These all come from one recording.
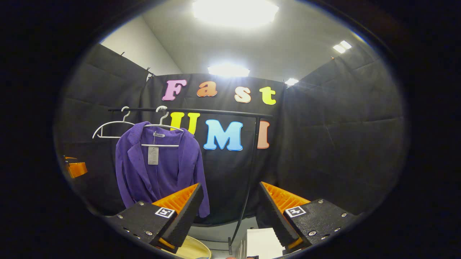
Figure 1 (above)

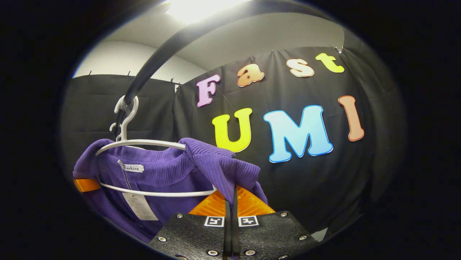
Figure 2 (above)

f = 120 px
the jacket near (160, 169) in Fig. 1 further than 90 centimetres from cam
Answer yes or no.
No
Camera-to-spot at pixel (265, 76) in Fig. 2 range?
68.8 centimetres
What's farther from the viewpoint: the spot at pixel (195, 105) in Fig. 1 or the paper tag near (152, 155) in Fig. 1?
The spot at pixel (195, 105) in Fig. 1
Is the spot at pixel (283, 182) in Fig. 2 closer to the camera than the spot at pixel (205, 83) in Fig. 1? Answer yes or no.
Yes
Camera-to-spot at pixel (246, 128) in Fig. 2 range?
72.2 centimetres
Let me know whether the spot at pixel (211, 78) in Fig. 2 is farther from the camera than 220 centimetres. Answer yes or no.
No
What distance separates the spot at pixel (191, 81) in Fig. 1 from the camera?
113.1 centimetres
